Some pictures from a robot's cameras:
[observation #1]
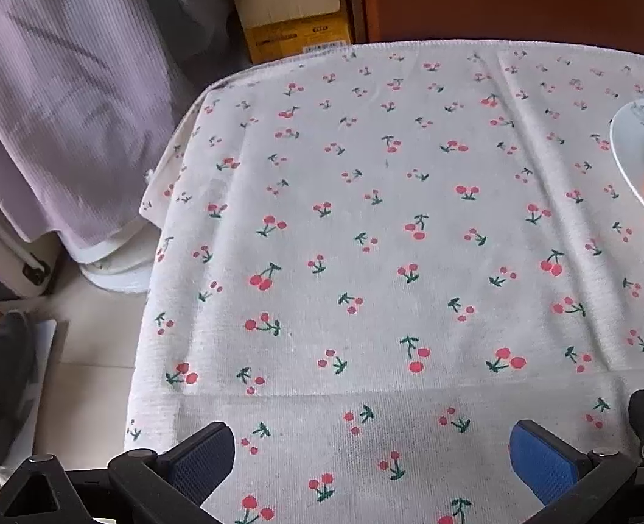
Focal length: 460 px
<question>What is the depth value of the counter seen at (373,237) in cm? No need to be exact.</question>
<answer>roughly 25 centimeters</answer>
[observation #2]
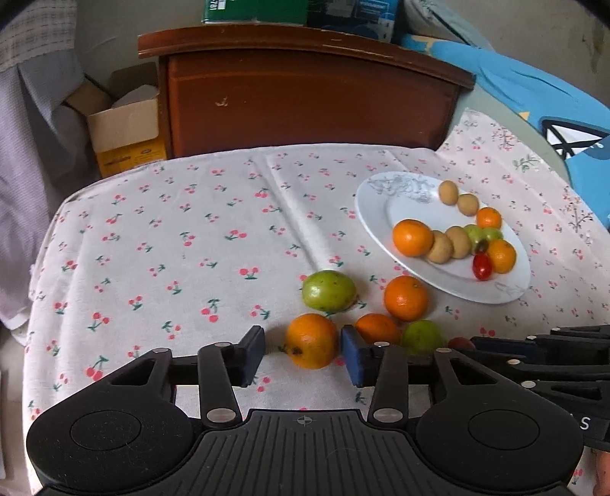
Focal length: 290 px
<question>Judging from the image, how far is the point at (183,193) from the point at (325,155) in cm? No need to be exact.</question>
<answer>roughly 19 centimeters</answer>
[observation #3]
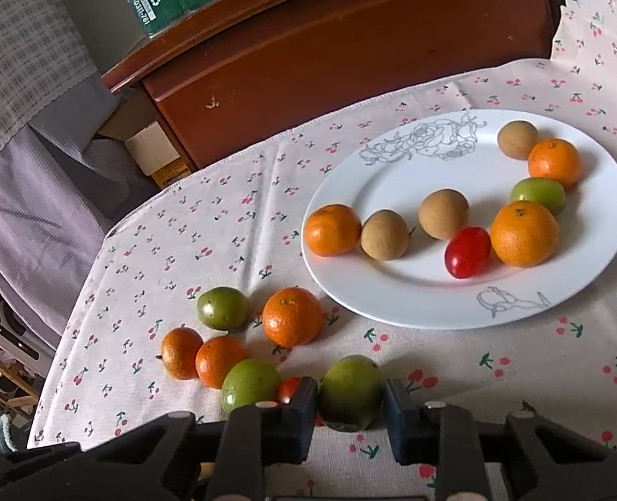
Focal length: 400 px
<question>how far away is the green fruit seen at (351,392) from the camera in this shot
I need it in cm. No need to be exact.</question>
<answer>roughly 13 centimeters</answer>
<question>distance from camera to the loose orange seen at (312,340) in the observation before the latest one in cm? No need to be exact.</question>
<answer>roughly 15 centimeters</answer>
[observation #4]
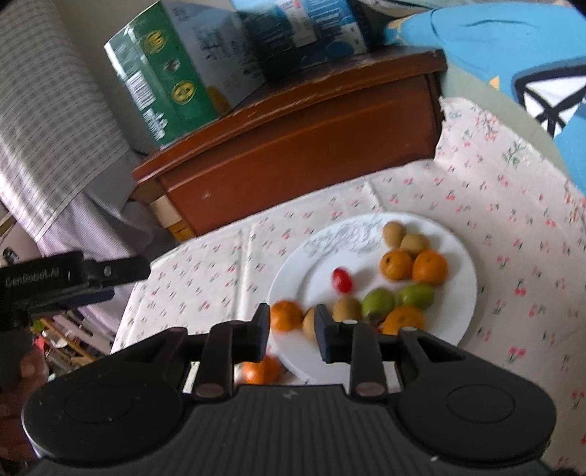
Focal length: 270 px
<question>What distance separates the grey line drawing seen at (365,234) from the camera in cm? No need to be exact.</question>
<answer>roughly 30 centimeters</answer>
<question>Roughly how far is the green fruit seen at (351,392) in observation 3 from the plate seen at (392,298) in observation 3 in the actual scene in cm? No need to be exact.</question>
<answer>roughly 7 centimeters</answer>
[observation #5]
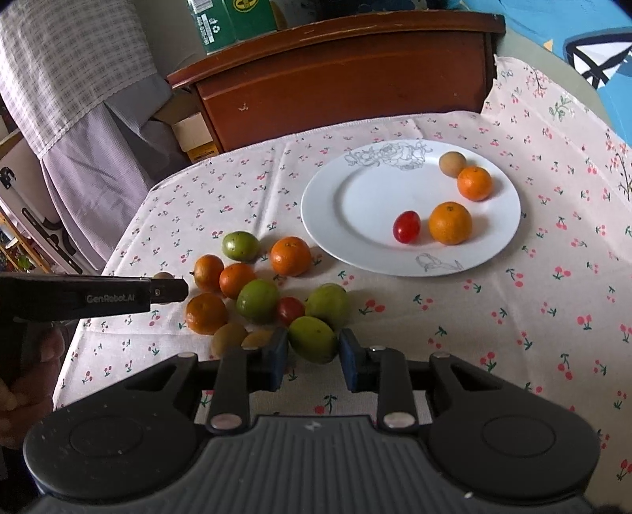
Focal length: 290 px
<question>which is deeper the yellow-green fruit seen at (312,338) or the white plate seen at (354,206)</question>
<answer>the white plate</answer>
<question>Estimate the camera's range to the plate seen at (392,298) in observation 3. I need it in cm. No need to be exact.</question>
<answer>roughly 19 centimeters</answer>
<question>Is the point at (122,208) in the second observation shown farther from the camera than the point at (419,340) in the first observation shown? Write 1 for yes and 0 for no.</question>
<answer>1</answer>
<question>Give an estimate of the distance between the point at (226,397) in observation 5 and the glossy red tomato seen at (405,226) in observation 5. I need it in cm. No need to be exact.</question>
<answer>roughly 18 centimeters</answer>
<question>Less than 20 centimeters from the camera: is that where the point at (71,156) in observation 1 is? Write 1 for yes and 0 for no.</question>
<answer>0</answer>
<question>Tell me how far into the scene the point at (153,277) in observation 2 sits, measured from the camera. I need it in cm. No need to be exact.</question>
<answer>roughly 19 centimeters</answer>
